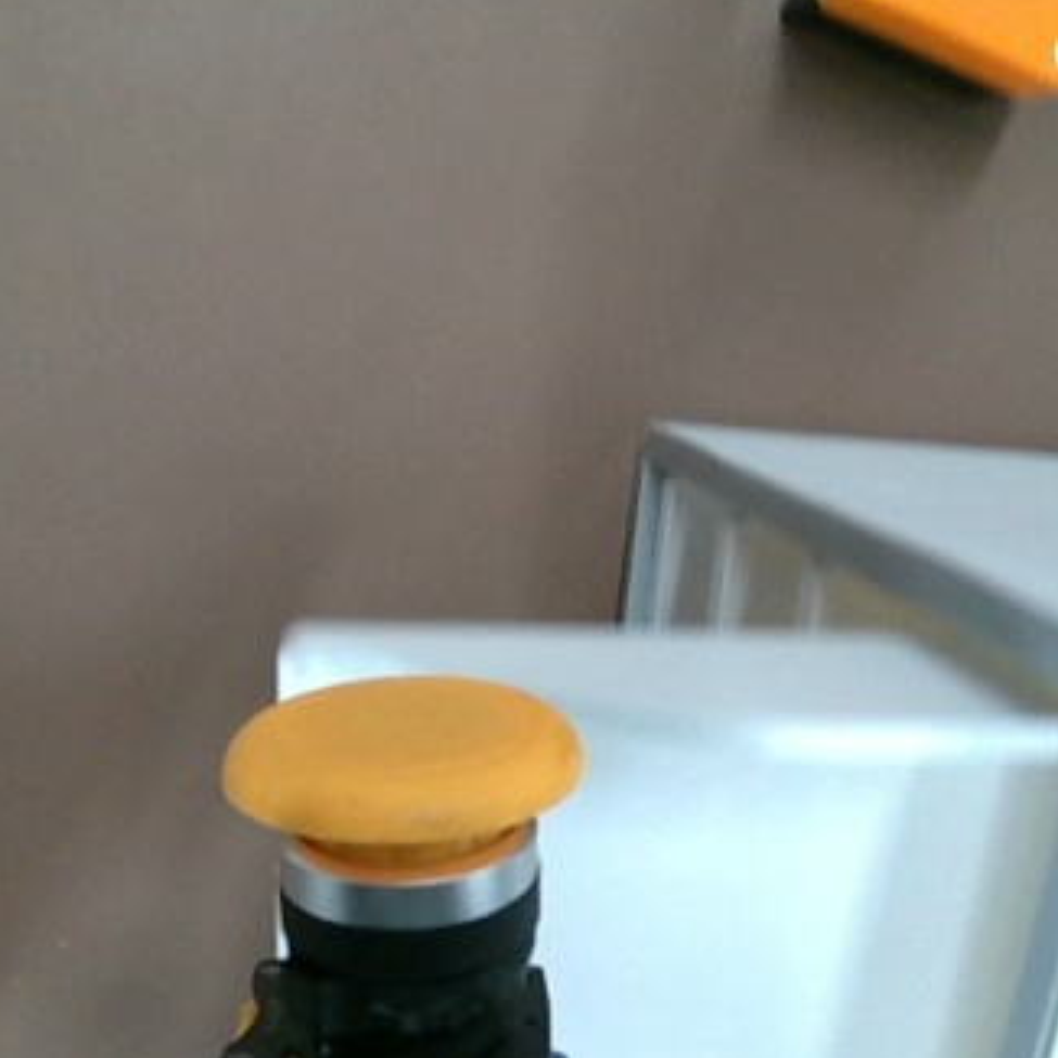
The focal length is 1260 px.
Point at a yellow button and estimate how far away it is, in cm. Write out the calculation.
Pixel: (405, 760)
Edge pixels: (226, 763), (581, 763)
Apparent span = 581 − 226 = 355 px
Actual span ≈ 3.8 cm
Depth = focal length × actual span / apparent span = 1260 × 3.8 / 355 = 13.5 cm
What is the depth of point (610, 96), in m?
0.413
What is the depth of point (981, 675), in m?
0.225
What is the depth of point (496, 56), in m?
0.405
